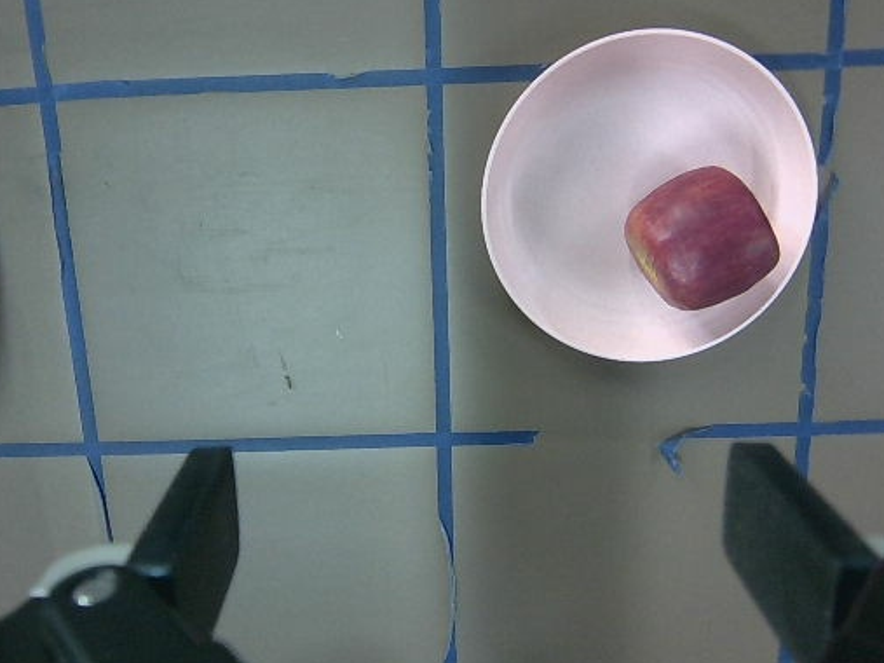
The approach depth from the fingertips to the bowl located at <640, 107> is about 0.344 metres.
Along the tool axis, the apple located at <703, 241> sits beyond the tool tip by 0.275 metres.
To face the bowl located at <640, 107> head-on, the hand should translate 0.110 metres to the right and 0.063 metres up.
In the photo, the apple located at <703, 241> is found to the right of the gripper.
